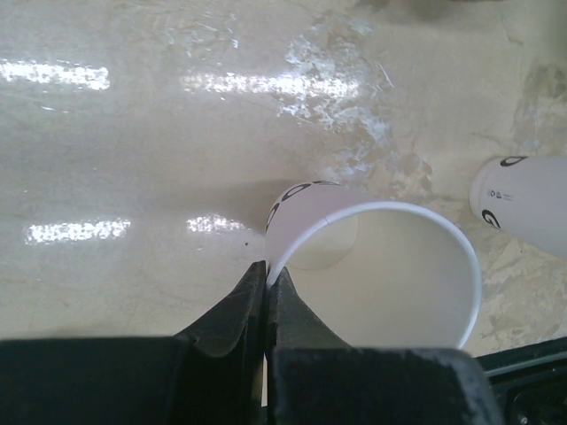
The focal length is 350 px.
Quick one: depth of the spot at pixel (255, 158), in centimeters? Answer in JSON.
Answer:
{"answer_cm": 24.6}
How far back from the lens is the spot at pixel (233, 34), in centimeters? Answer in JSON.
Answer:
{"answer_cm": 22.1}
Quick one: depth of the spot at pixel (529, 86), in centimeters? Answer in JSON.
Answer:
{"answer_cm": 29.9}
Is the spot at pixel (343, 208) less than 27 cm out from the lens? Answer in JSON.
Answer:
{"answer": true}
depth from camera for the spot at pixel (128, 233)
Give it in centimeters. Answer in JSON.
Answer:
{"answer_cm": 23.4}
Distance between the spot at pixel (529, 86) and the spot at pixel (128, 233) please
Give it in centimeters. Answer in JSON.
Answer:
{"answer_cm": 35.0}
